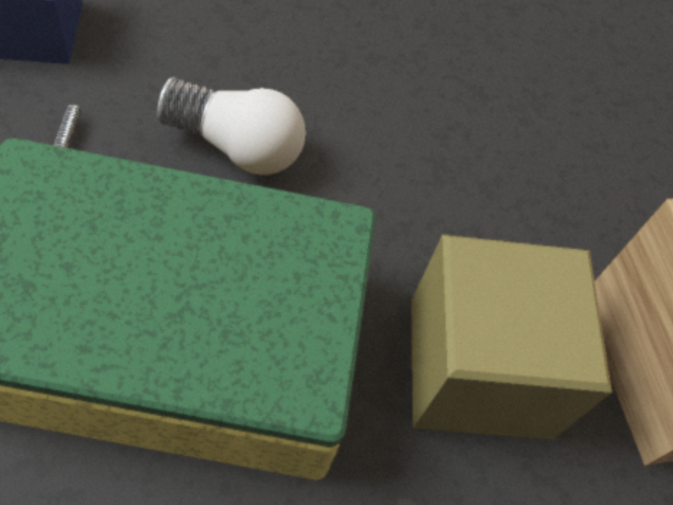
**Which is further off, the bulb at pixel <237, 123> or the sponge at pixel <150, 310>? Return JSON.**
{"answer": "bulb"}

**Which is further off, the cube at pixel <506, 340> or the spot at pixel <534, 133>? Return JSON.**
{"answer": "spot at pixel <534, 133>"}

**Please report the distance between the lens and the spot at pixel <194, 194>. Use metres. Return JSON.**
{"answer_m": 0.171}

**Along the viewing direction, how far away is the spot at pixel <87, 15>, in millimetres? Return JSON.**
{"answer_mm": 241}

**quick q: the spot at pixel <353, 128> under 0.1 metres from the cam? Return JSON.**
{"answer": false}

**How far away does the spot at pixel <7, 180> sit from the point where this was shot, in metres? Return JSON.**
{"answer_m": 0.167}

